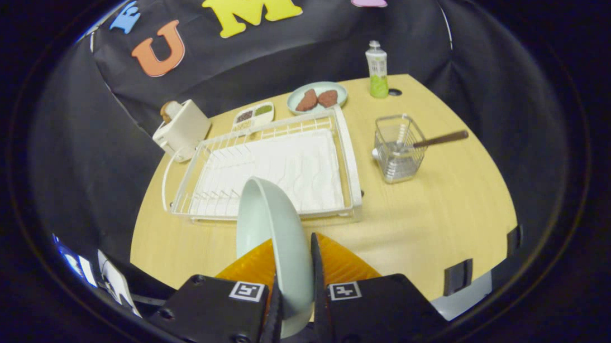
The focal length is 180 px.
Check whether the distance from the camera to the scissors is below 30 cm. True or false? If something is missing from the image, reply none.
none
Find the wooden table and give the pixel. If something is missing from the image, reply none.
[440, 221]
Where in the image do you see a green bottle, and how far from the camera (in cm)? If something is missing from the image, reply none.
[377, 71], 40 cm
Roughly how far is the surface at [149, 149] from the surface at [369, 177] in the actual scene (cm)?
about 114 cm
Based on this photo, what's the distance between the small divided dish at pixel [253, 115] and the surface at [277, 51] (cm)? If something is missing from the image, reply none.
about 34 cm
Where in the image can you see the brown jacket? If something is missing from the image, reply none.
none
Need depth of the surface at [310, 141] from the camera. Give it in cm.
about 42 cm
